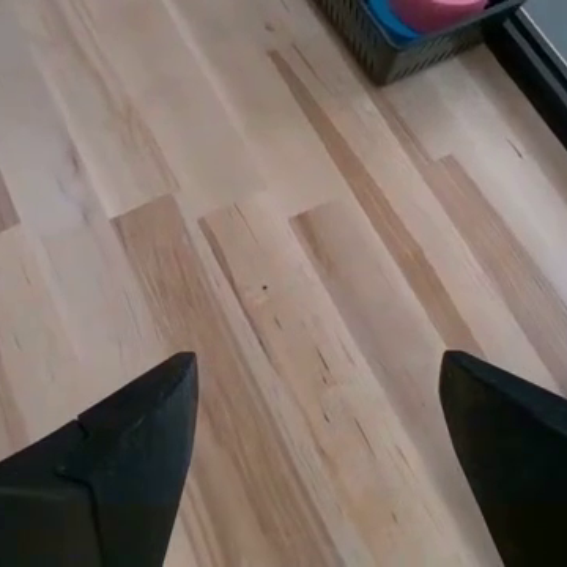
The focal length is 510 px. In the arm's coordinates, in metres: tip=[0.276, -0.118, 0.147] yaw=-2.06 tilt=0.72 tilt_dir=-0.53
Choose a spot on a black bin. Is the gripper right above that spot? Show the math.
Black bin: at (389, 62)
Going straight down, the gripper lands at: (287, 430)
Error right in the image ≈ 0.059 m
Error up in the image ≈ 0.206 m
Image right, in the arm's axes = (cos(yaw), sin(yaw)) = (cos(-2.06), sin(-2.06)) = (-0.470, -0.883)
Image up, in the arm's axes = (-sin(yaw), cos(yaw)) = (0.883, -0.470)
Move = error right × image right + error up × image up = 0.059 × (-0.470, -0.883) + 0.206 × (0.883, -0.470) = (0.154, -0.149) m
Goal = tip + move = (0.276, -0.118) + (0.154, -0.149) = (0.430, -0.267) m
Distance to move = √(0.154² + (-0.149)²) = 0.214 m
Lined up (within 0.02 m)? 0.214 ≥ 0.02, so no
